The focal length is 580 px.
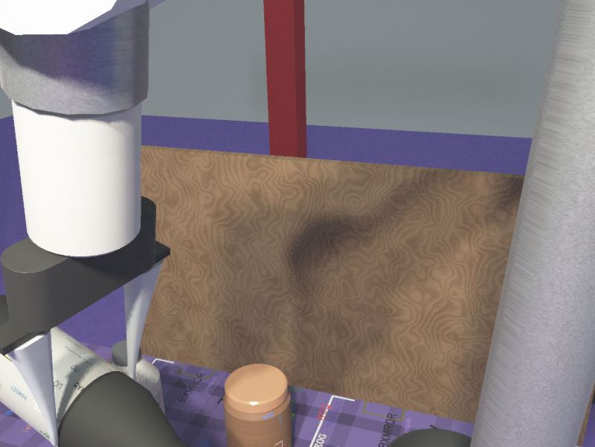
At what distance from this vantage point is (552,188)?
0.303m

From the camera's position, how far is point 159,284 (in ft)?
4.060

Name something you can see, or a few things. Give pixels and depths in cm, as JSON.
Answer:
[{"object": "jar", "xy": [257, 407], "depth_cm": 58.4}]

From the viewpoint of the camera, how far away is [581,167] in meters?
0.290

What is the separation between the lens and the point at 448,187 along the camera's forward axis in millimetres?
949

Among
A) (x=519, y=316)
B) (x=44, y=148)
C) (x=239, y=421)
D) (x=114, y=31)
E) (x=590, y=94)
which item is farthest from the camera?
(x=239, y=421)

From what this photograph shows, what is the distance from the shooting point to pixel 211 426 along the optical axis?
0.689 m

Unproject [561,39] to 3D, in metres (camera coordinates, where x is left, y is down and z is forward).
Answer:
(-0.131, -0.091, 0.287)

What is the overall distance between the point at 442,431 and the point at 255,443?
0.659 feet

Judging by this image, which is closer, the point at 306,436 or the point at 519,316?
the point at 519,316

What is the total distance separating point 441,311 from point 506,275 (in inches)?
28.01

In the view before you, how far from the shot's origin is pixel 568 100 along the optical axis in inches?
11.31

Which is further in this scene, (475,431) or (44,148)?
(475,431)

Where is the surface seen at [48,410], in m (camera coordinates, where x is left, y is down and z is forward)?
(0.145, 0.109, 0.337)

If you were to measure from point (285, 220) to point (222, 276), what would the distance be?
7.85 inches

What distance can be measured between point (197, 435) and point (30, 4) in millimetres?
575

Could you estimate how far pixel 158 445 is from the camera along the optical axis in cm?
35.2

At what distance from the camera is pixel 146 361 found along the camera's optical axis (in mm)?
628
